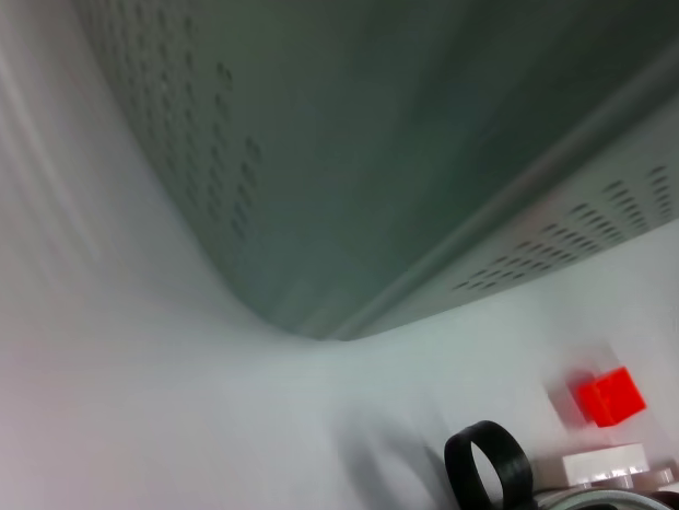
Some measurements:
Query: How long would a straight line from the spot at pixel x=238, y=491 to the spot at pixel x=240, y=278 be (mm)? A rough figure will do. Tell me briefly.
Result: Straight line: 64 mm.
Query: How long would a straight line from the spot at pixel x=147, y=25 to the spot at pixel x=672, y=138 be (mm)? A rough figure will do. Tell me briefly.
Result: Straight line: 107 mm.
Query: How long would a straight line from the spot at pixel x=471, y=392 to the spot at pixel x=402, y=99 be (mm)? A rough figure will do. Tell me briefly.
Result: Straight line: 159 mm.
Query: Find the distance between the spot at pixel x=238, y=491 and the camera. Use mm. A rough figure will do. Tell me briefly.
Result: Approximately 199 mm.
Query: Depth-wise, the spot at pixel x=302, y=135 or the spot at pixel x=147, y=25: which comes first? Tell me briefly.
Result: The spot at pixel x=302, y=135, by the look of it.
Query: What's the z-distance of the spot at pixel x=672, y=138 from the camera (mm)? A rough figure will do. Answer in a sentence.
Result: Its depth is about 103 mm.
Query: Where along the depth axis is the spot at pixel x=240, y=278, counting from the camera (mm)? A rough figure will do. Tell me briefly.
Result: 198 mm, roughly.
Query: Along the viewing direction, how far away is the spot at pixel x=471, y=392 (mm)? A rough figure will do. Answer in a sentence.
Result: The depth is 229 mm.
